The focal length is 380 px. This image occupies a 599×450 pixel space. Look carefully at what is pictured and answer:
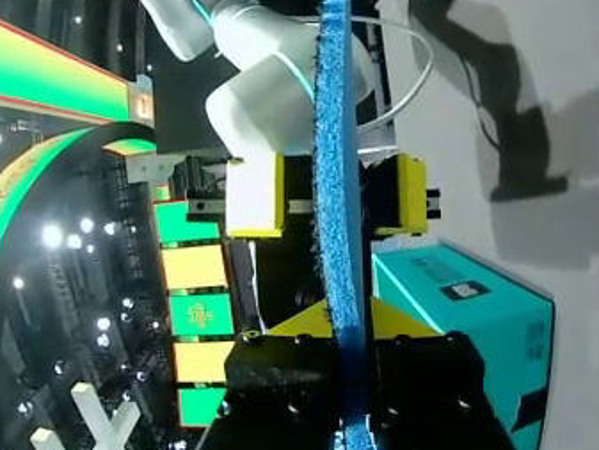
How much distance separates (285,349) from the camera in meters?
0.09

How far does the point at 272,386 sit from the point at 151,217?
25.189ft

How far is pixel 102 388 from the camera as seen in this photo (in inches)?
204.97

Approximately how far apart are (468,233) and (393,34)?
1.700 feet

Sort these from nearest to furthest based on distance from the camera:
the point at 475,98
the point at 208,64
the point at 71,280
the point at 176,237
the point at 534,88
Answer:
the point at 534,88 < the point at 475,98 < the point at 208,64 < the point at 71,280 < the point at 176,237

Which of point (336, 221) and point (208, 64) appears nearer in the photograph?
point (336, 221)

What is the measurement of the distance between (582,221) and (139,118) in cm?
673.1

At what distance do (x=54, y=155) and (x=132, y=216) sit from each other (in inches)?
101.62

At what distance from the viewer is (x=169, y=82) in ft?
7.13

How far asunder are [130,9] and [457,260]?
24.264ft

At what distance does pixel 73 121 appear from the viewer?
4537mm

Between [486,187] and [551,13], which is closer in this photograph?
[551,13]

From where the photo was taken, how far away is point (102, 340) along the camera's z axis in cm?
550.5

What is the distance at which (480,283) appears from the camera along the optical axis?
0.47m

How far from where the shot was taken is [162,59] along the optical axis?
2.15 meters

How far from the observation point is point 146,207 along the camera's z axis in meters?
7.04

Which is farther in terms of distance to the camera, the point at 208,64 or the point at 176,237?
the point at 176,237

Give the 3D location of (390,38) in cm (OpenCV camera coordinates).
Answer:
(21.6, -46.1, 83.2)

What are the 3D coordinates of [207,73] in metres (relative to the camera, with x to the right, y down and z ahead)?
(-0.599, -0.899, 2.147)

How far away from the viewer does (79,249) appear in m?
5.19

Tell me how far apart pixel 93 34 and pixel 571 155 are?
22.259 feet

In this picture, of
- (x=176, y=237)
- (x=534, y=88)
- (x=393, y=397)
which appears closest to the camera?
(x=393, y=397)

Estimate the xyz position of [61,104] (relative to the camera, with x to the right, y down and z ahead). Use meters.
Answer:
(-3.302, -1.411, 4.159)
